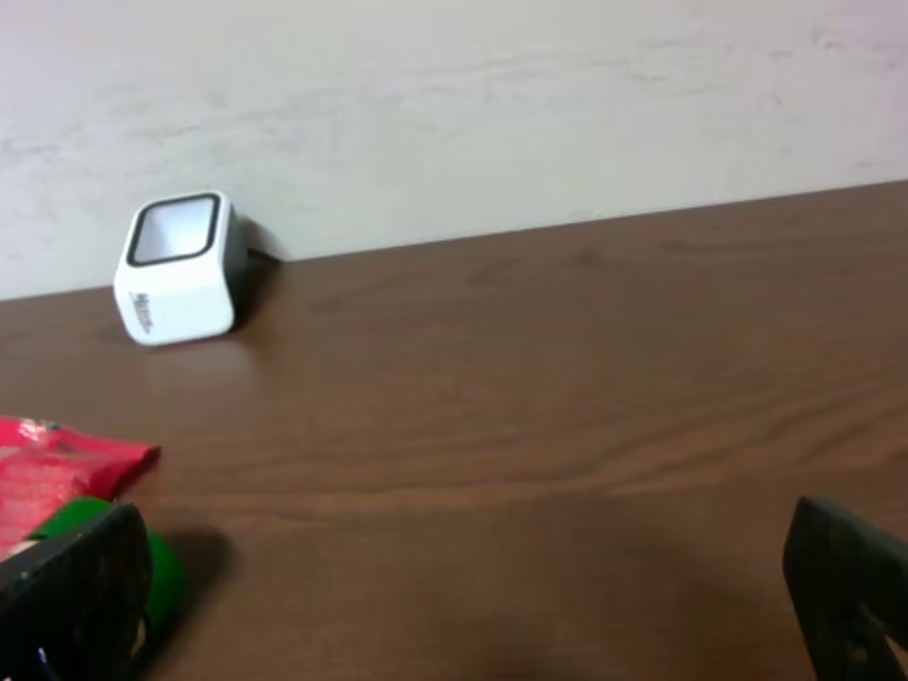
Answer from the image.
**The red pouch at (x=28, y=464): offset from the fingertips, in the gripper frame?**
left 9.4 in, then down 5.5 in, then forward 8.2 in

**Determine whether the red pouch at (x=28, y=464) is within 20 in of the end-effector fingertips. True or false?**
true

